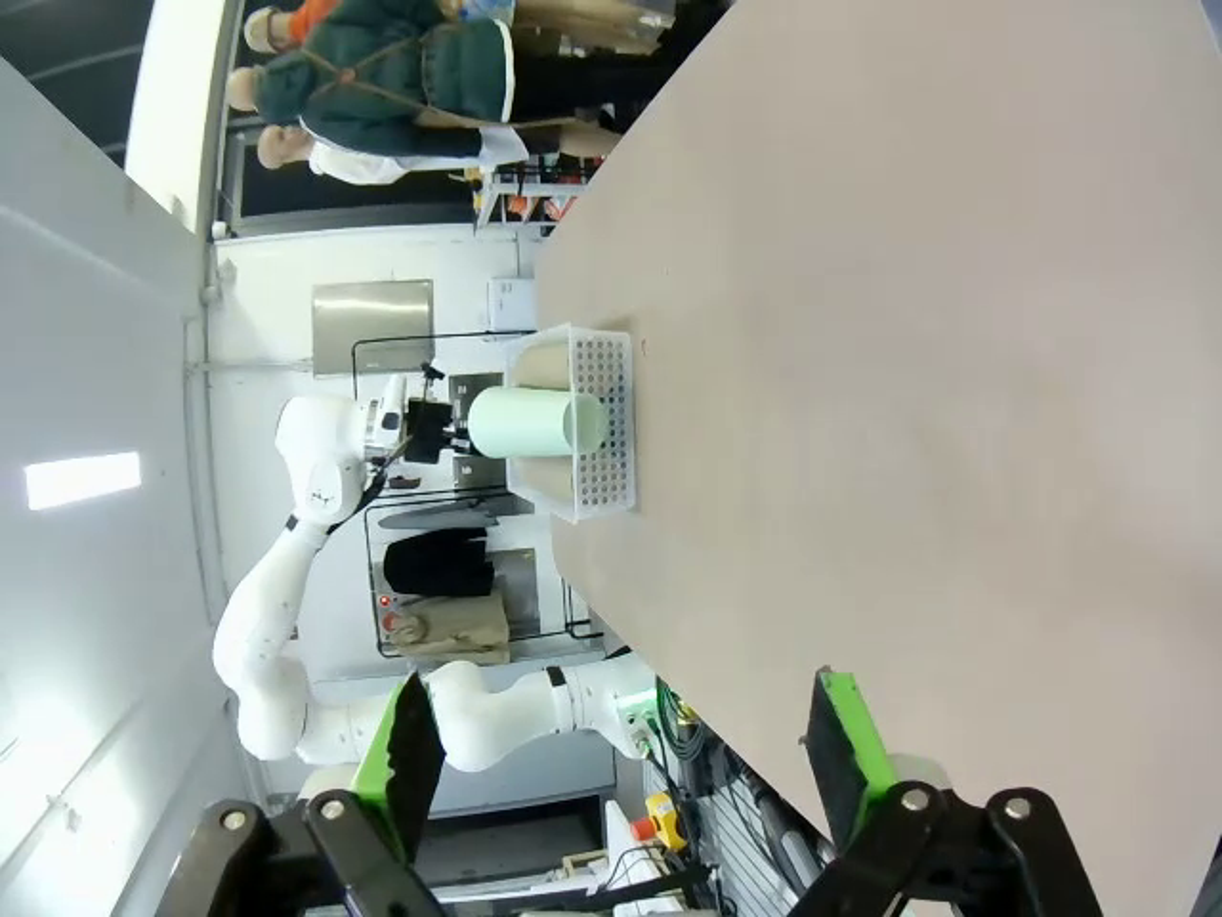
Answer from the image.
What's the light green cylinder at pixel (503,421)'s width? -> About 6.9 centimetres
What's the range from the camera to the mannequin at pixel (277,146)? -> About 210.3 centimetres
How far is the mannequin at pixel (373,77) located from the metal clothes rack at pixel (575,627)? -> About 351.8 centimetres
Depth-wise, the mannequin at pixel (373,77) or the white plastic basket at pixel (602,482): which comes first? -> The white plastic basket
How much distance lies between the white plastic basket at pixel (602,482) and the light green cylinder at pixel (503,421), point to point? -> About 12.7 centimetres
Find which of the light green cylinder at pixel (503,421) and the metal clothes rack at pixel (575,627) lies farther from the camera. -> The metal clothes rack
